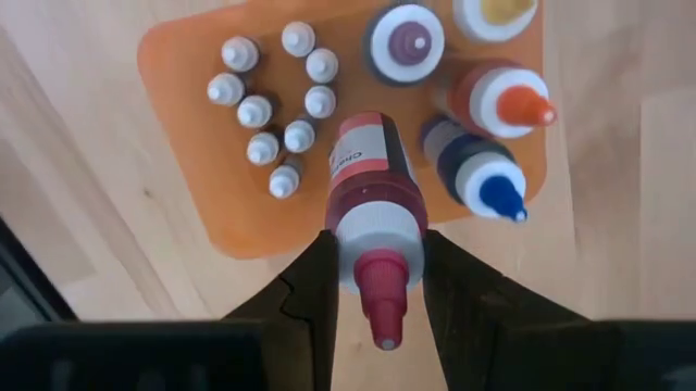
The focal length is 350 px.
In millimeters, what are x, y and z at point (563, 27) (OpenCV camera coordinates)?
(133, -104, 213)

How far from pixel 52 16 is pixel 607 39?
343 mm

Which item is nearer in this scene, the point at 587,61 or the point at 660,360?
the point at 660,360

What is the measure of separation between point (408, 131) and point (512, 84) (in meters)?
0.108

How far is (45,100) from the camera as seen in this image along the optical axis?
0.235m

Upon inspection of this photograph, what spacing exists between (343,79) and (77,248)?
0.815ft

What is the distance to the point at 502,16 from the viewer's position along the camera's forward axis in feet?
0.404

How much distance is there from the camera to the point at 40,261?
0.284 meters

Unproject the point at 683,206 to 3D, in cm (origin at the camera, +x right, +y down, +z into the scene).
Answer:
(24.8, 0.8, 25.7)

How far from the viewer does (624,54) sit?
219 mm

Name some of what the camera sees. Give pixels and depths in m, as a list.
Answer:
- red bottle (372, 201): 0.104 m
- tray (207, 212): 0.265 m

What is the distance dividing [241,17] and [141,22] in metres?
0.063

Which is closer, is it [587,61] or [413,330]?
[587,61]

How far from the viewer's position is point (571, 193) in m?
0.255

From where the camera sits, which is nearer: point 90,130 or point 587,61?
point 587,61

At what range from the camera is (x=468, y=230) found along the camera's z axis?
26.8cm

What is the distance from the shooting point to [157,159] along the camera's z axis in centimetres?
24.9

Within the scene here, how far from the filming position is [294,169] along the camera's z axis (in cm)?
22.1
